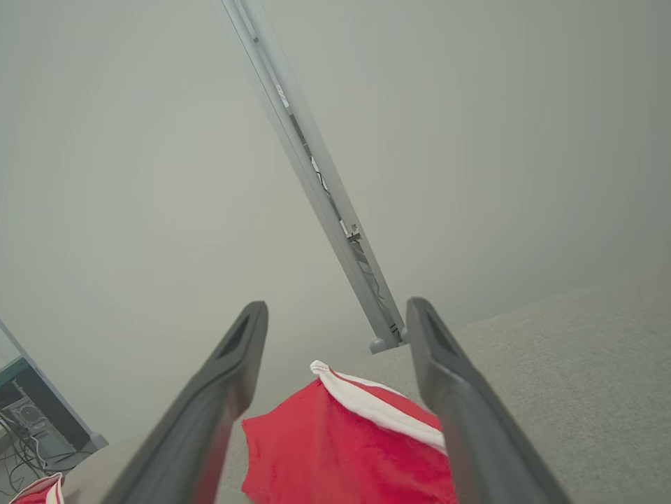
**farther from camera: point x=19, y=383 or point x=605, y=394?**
Point x=19, y=383.

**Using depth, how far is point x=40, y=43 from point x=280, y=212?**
0.592 meters.

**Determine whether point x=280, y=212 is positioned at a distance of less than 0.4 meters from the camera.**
No.

